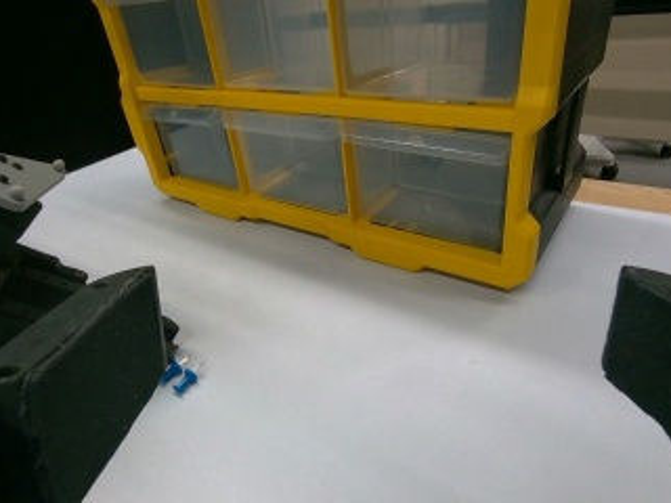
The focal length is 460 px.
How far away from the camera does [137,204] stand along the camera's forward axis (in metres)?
0.501

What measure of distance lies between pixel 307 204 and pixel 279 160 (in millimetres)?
43

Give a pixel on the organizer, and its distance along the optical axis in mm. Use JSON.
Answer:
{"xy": [349, 135], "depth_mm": 308}

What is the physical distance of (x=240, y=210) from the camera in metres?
0.420

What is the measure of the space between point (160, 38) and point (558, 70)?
0.328m

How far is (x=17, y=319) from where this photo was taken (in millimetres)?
214

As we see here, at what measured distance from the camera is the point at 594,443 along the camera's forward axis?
0.200 meters

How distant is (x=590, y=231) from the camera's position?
345 millimetres

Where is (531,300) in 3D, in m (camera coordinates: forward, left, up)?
(0.286, -0.124, -0.031)

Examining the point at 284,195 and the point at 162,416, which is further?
the point at 284,195

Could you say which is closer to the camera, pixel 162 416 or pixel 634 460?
pixel 634 460

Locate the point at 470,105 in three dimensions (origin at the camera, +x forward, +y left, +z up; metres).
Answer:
(0.253, -0.075, 0.081)

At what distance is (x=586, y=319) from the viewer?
0.872 feet

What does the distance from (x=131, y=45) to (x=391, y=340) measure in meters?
0.363

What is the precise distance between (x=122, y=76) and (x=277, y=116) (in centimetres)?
20.0

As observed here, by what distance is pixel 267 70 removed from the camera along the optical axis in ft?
1.113

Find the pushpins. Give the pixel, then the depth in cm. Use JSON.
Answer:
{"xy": [183, 376], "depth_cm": 26.6}

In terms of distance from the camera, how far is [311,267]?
0.350 m

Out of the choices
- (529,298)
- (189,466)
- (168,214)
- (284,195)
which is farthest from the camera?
(168,214)
